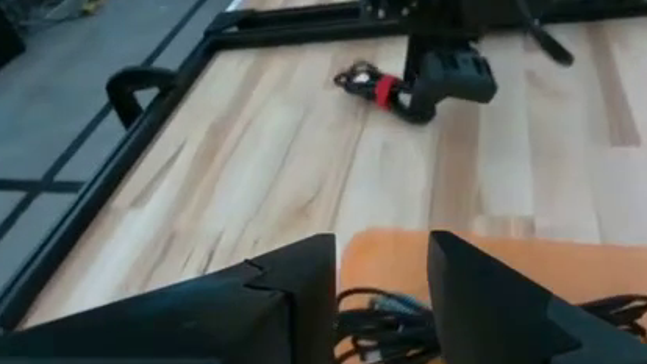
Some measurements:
**Judging from the image, how far is the point at (516, 242) from the bin at (610, 278)?**
5 cm

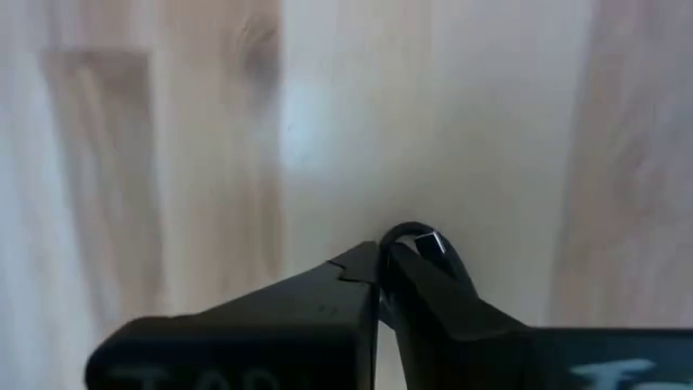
**Judging from the image, how far is the point at (606, 26) from the bin at (381, 260)?**
9 cm

